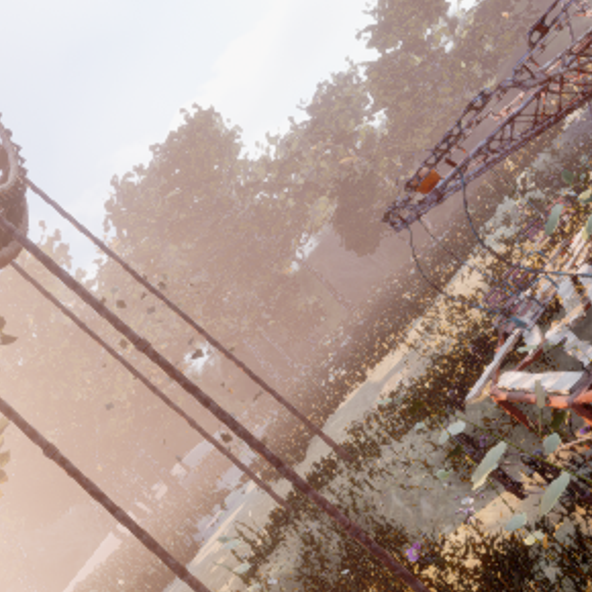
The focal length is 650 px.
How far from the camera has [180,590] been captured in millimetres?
24349

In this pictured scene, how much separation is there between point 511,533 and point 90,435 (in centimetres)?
5308

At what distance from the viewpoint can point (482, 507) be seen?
36.7 ft

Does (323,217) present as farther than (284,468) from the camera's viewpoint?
Yes

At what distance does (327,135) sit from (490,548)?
230ft

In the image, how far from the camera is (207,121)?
66824 mm

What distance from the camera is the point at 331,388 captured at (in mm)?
35788

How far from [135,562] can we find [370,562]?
117ft

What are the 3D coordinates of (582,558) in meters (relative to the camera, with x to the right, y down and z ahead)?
(3.25, 3.11, 8.19)

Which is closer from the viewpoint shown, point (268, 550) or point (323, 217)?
point (268, 550)

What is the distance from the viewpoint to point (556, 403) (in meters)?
9.46

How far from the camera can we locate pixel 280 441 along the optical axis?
35.0 metres

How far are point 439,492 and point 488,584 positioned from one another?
441cm

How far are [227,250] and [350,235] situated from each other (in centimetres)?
1429

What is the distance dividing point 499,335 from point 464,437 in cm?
250

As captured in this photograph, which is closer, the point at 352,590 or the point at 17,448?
the point at 352,590

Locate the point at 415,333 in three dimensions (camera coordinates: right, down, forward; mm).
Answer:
(4321, 1598, 26701)

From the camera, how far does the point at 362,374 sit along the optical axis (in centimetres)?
2771

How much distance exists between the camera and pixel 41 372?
59.3 metres

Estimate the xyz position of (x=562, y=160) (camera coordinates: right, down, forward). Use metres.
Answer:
(12.35, -6.29, 36.13)

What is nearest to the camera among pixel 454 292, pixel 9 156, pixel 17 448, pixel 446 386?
pixel 446 386

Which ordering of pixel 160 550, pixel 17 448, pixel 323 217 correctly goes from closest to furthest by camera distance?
pixel 160 550
pixel 17 448
pixel 323 217

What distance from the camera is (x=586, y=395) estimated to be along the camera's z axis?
28.9 ft
